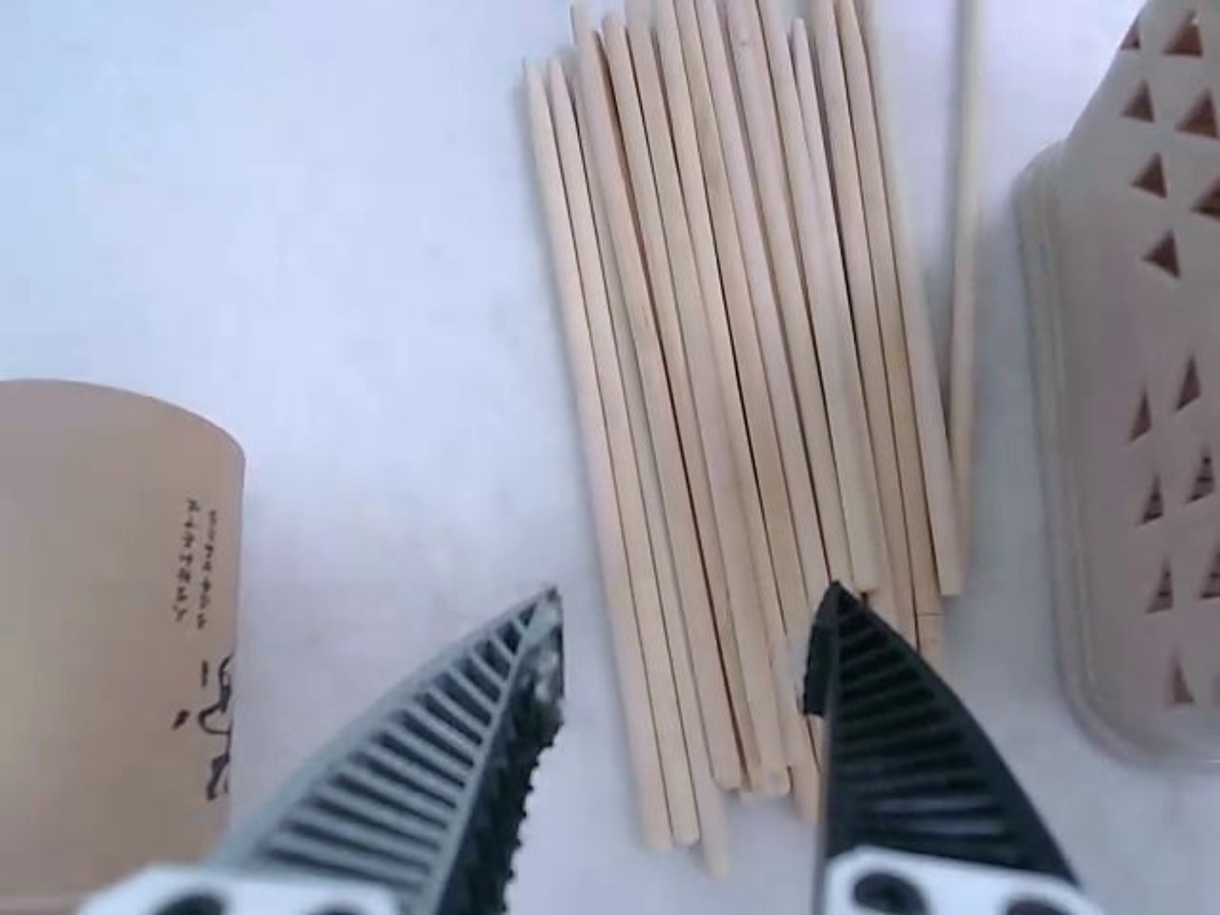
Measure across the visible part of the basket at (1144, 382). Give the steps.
Real size ≈ 13.8 cm
Edge pixels: (1117, 48), (1117, 757)
Apparent size = 757 − 48 = 709 px
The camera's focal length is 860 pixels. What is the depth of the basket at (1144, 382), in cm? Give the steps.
Distance from the camera = focal length × real size ÷ apparent size = 860 × 13.8 ÷ 709 = 16.7 cm
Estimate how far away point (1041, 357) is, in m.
0.191
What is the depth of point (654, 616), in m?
0.178
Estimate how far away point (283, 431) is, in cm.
20.0
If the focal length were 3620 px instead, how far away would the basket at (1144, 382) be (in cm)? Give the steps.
Distance from the camera = focal length × real size ÷ apparent size = 3620 × 13.8 ÷ 709 = 70.5 cm
